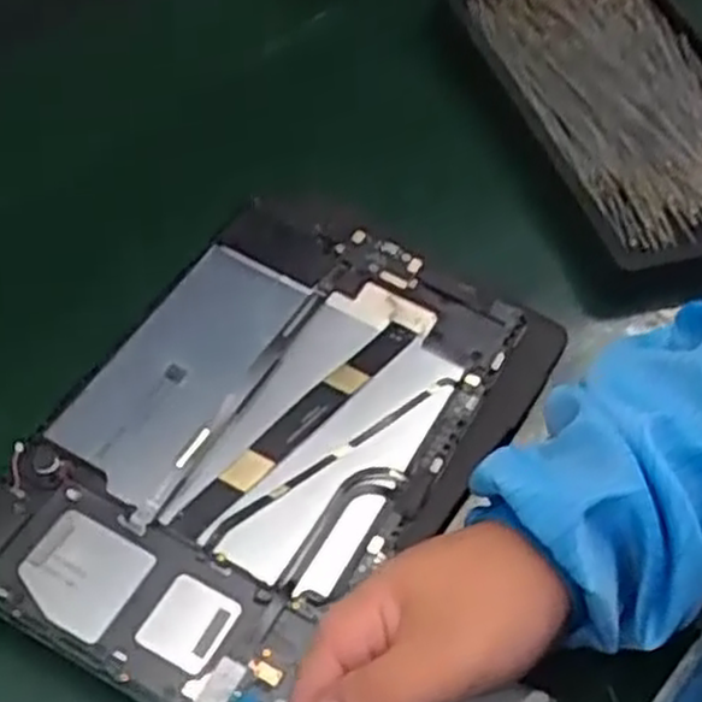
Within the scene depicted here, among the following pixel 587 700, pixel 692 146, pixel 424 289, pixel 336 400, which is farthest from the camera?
pixel 692 146

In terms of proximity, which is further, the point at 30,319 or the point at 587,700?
the point at 30,319

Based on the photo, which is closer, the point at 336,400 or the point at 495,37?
the point at 336,400

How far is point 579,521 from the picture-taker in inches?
12.33

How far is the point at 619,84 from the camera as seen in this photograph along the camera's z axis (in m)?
0.578

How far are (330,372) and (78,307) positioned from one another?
30.3 cm

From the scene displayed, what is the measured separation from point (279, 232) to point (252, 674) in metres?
0.220

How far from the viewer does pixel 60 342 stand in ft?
2.233

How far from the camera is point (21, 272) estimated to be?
0.624 metres

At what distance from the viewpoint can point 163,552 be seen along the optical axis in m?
0.362

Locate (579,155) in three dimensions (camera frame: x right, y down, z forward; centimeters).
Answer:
(12.5, -10.6, 53.8)

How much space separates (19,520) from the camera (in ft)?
1.175

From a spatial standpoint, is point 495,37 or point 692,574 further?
point 495,37

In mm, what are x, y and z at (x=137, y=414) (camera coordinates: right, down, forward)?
(-88, 27, 396)

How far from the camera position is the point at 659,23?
2.033 feet

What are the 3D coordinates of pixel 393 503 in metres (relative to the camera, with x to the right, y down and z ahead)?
(0.017, 0.062, 0.386)

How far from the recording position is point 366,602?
328mm

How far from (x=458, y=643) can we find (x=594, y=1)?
0.475m

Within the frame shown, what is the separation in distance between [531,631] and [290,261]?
21.7 cm

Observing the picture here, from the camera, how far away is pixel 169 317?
1.402 feet

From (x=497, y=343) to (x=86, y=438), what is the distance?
0.188 meters

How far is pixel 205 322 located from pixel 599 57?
31.5cm

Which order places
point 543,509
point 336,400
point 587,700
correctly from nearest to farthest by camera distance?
point 543,509 < point 587,700 < point 336,400
